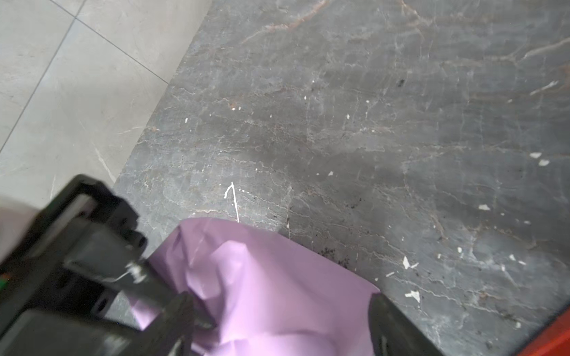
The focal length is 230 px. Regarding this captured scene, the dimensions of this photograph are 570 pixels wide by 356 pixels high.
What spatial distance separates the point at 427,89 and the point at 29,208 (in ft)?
1.096

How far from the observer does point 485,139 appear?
203 millimetres

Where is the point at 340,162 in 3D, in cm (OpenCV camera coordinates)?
(6.4, -1.7, 26.7)

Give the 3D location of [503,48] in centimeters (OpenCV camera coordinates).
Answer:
(20.5, -11.4, 21.4)

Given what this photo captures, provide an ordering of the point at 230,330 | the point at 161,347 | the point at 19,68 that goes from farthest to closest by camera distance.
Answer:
1. the point at 19,68
2. the point at 230,330
3. the point at 161,347

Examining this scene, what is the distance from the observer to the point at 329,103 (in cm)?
29.6

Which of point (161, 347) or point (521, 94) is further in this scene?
point (521, 94)

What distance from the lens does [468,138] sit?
0.210 m

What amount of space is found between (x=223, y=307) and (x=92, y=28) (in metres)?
0.625

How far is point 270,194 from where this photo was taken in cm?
30.5

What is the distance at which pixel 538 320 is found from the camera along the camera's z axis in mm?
163

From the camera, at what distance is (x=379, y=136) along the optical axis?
0.251 m

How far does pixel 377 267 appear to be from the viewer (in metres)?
0.220

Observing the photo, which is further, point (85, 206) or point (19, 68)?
point (19, 68)

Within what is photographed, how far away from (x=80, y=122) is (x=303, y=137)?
54.7 cm

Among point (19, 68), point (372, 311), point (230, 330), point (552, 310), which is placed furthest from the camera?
point (19, 68)

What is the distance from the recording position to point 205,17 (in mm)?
537

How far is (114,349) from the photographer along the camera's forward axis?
0.353ft

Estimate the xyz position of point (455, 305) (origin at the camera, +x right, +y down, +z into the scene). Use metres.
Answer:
(0.136, 0.094, 0.186)

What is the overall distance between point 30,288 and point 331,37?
0.368m

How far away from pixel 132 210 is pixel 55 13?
534 millimetres

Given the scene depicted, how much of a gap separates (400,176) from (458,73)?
113 mm

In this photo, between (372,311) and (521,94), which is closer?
(372,311)
